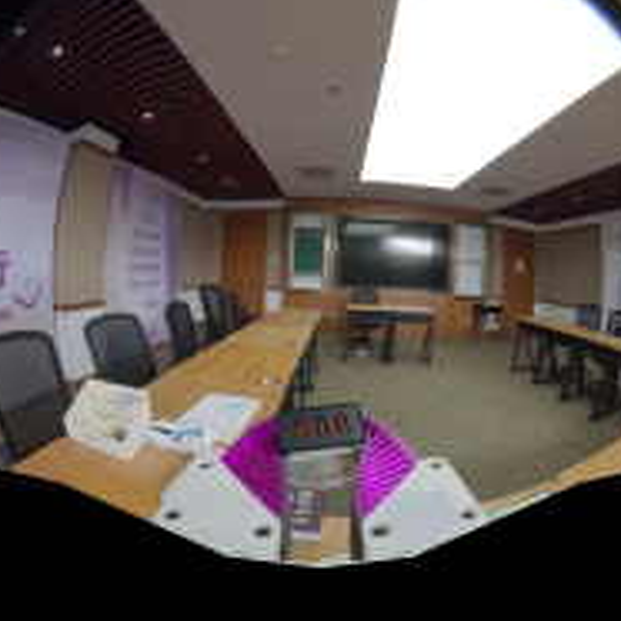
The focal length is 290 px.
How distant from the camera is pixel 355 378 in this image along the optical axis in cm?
325.6

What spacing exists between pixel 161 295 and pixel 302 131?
3.159 metres

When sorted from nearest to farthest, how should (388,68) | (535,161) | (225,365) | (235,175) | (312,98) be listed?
(225,365) → (388,68) → (312,98) → (535,161) → (235,175)

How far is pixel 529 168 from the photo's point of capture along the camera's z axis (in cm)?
254.7

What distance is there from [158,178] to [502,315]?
7.138 metres

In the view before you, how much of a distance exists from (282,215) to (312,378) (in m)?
3.756

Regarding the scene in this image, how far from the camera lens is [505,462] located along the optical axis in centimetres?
141.4

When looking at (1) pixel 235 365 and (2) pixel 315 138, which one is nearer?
(1) pixel 235 365

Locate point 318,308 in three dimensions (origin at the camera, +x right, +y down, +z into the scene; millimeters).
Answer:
(162, -34, 5731)

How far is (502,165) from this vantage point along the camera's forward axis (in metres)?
2.708

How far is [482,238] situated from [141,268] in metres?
6.279

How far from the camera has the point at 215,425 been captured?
2.373 feet

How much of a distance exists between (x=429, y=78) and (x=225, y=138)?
7.701ft

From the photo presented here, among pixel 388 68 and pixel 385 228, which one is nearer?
pixel 388 68

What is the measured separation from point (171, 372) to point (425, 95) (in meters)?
2.433

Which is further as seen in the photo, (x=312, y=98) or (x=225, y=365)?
(x=312, y=98)

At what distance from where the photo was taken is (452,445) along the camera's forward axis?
1764mm

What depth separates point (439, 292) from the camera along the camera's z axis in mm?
5480

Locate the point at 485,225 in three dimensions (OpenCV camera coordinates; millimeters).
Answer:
(3704, -1791, 5199)

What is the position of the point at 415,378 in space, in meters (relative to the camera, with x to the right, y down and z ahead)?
(1.215, 0.801, 3.184)

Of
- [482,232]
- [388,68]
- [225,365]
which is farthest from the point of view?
[482,232]

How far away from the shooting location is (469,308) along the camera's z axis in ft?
17.917

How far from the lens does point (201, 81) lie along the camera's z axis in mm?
1656
